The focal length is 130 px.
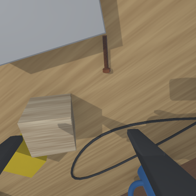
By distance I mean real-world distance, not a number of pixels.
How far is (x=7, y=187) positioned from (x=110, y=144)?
197 mm

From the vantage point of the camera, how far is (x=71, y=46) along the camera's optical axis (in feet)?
0.439

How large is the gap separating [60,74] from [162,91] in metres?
0.136

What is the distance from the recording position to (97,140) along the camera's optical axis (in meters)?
0.209

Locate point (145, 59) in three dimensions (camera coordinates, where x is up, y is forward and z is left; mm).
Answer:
(44, 156, -55)

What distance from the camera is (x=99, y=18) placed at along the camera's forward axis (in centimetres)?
9.9

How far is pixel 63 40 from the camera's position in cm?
10.2

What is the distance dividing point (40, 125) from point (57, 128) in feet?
0.052

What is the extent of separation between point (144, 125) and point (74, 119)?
0.110 meters

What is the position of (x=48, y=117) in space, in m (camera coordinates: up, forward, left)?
(-0.018, 0.120, 0.046)

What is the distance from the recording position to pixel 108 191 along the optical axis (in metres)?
0.297

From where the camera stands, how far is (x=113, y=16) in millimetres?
127

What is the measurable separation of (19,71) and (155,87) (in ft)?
0.537

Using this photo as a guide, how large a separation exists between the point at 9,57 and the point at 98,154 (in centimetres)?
19.2

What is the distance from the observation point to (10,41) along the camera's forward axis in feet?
0.314

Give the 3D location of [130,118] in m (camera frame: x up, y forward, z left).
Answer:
(-0.030, 0.198, -0.048)

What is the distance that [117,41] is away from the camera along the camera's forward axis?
0.458 ft

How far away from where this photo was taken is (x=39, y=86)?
0.484 ft
